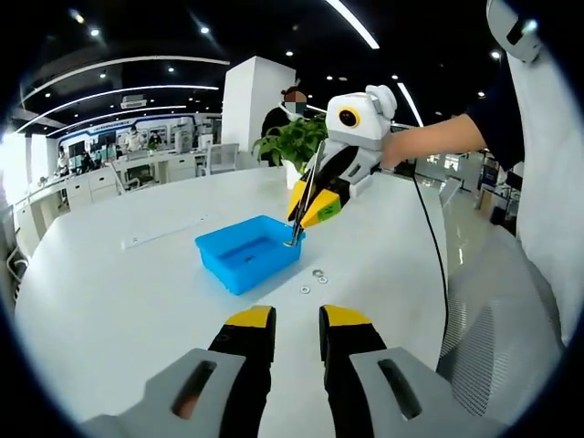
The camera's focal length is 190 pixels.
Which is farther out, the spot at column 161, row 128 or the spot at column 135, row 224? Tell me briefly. The spot at column 161, row 128 lies farther out.
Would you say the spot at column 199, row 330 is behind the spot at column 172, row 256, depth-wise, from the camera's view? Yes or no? No
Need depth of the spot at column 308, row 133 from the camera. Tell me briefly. The depth is 674 mm.
